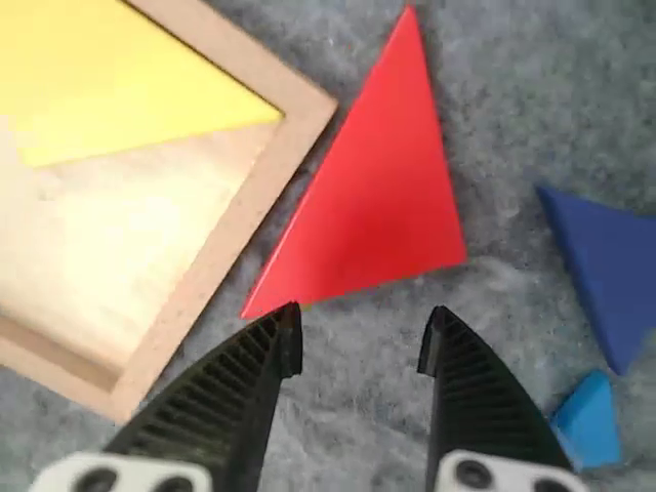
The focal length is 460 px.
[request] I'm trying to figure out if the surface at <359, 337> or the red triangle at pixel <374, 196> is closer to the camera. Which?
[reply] red triangle at pixel <374, 196>
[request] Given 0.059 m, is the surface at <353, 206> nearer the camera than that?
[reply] no
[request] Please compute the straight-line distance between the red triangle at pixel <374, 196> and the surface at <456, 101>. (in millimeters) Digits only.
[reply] 34
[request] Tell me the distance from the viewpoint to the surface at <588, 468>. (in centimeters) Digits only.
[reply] 16.8
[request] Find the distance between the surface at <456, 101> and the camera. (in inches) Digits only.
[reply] 5.1
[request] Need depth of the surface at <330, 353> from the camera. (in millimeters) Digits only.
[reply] 153
